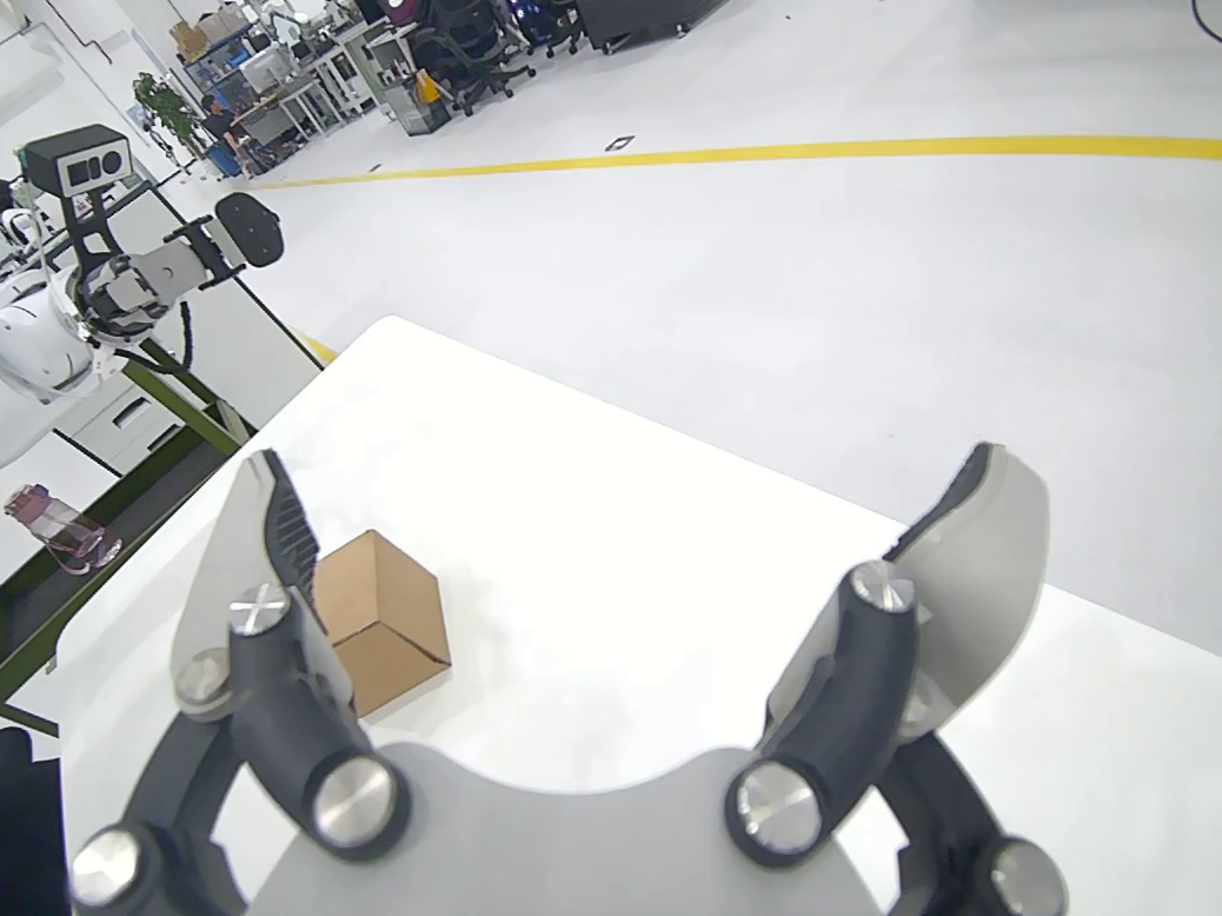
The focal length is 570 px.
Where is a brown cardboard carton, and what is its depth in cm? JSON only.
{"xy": [376, 597], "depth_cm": 36.4}
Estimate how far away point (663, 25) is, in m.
3.436
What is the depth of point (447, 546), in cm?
47.6
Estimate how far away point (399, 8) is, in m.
3.448
